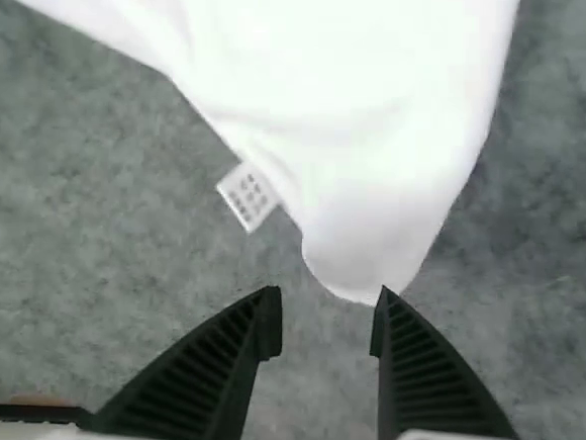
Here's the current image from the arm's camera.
Give me the depth of the surface at column 264, row 372.
About 19.8 centimeters from the camera.

What is the distance between the camera and the surface at column 505, row 245?
Depth: 14.7 centimeters.

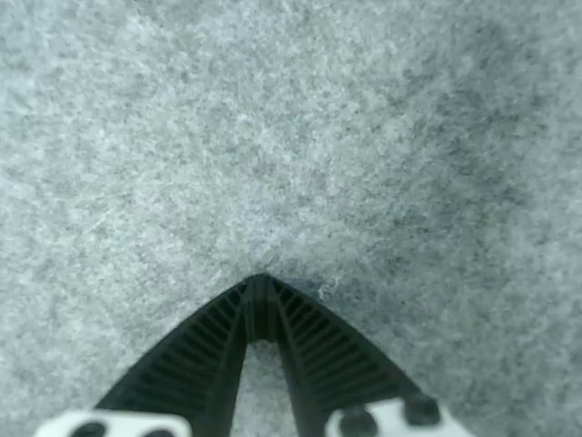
Give me the depth of the surface at column 427, row 376.
About 15.0 centimeters from the camera.

What is the distance between the camera and the surface at column 29, row 270?
Depth: 13.5 centimeters.

